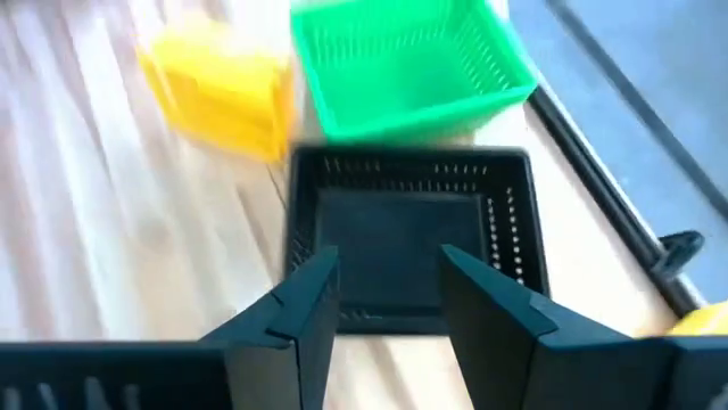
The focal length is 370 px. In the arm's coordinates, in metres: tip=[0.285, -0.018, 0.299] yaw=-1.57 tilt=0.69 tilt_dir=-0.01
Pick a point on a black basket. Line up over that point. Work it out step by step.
Black basket: at (411, 238)
Going straight down, the gripper lands at: (367, 315)
Error right in the picture ≈ 0.027 m
Error up in the picture ≈ 0.048 m
Picture right, in the arm's axes = (cos(yaw), sin(yaw)) = (cos(-1.57), sin(-1.57)) = (0.001, -1.000)
Picture up, in the arm's axes = (-sin(yaw), cos(yaw)) = (1.000, 0.001)
Move = error right × picture right + error up × picture up = 0.027 × (0.001, -1.000) + 0.048 × (1.000, 0.001) = (0.048, -0.027) m
Goal = tip + move = (0.285, -0.018) + (0.048, -0.027) = (0.333, -0.045) m
Distance to move = √(0.048² + (-0.027)²) = 0.055 m
Lined up already (within 0.02 m)? 0.055 ≥ 0.02, so no
